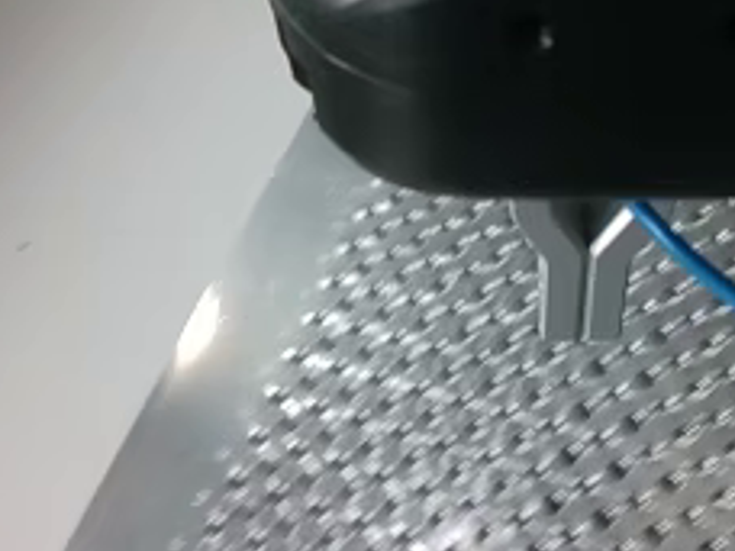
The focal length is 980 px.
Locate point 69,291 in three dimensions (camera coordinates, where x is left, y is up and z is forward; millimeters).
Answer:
(147, -8, 514)

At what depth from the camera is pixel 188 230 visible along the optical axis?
0.510 m

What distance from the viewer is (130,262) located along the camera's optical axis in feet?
1.677

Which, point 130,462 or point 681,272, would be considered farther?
point 130,462

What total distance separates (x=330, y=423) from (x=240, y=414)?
43 mm

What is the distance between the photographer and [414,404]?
0.408m

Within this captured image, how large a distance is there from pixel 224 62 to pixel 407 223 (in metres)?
0.180

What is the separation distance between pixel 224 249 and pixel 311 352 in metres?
0.085

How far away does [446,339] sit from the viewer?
41.7 centimetres

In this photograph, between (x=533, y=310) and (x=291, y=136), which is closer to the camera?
(x=533, y=310)

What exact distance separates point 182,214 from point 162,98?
0.297ft

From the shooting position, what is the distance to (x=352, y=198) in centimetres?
47.9

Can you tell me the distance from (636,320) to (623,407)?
0.129 ft

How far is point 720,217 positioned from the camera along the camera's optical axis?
15.90 inches

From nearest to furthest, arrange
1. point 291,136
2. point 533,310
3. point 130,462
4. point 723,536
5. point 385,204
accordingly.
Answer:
point 723,536 < point 533,310 < point 130,462 < point 385,204 < point 291,136

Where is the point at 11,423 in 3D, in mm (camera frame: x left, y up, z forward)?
(163, -69, 481)

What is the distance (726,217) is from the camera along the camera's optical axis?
0.403 metres

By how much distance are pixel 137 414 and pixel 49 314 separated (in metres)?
0.085

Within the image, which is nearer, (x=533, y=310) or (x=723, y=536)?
(x=723, y=536)

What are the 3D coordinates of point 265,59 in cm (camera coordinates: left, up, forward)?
(5.6, 12.1, 56.6)

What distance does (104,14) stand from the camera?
63.7 centimetres

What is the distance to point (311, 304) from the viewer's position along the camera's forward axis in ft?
1.491

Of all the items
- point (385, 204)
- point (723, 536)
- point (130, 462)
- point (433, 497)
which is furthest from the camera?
point (385, 204)
